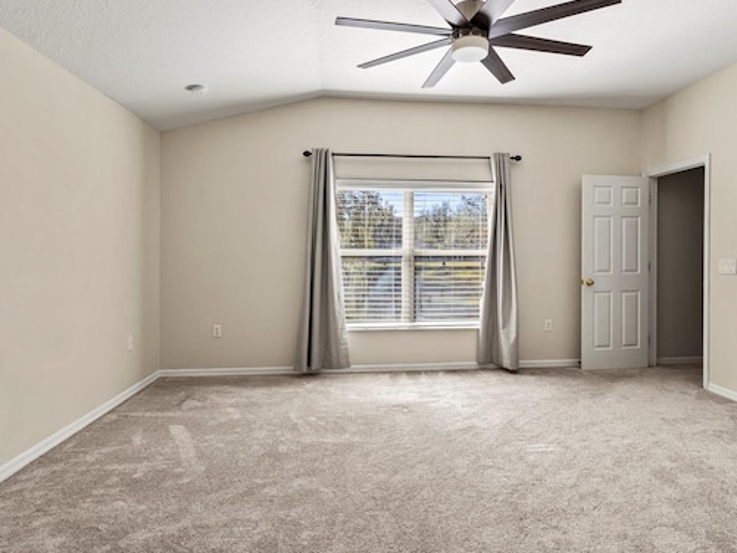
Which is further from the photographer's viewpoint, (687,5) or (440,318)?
(440,318)

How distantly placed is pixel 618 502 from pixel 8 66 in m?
3.79

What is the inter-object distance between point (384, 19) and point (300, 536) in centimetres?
302

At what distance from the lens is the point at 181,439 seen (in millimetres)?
3216

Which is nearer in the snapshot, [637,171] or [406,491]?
[406,491]

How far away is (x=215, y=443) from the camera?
10.2 feet

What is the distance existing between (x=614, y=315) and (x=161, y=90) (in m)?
4.74

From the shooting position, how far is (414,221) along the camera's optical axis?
17.2 feet

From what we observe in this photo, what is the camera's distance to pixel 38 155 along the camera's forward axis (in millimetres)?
3022

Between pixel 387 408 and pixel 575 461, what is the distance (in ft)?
4.91

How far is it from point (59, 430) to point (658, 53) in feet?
16.4

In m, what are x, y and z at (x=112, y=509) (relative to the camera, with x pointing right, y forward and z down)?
(-1.15, 2.27, 1.05)

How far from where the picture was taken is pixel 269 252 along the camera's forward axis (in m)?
5.04

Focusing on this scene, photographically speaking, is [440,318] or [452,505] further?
[440,318]

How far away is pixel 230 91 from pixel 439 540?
3.80 m

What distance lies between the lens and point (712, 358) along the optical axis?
422cm

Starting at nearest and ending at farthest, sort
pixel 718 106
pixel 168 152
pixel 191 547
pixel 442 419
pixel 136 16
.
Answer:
1. pixel 191 547
2. pixel 136 16
3. pixel 442 419
4. pixel 718 106
5. pixel 168 152

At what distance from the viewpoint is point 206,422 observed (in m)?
3.53

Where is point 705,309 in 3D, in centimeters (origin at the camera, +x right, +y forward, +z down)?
(296, 431, 29)

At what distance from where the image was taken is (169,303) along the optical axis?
16.5ft

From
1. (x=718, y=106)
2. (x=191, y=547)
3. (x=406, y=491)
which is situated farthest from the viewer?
(x=718, y=106)

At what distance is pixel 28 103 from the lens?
293 centimetres

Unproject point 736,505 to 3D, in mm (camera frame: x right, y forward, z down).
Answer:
(1671, 2205, 1039)
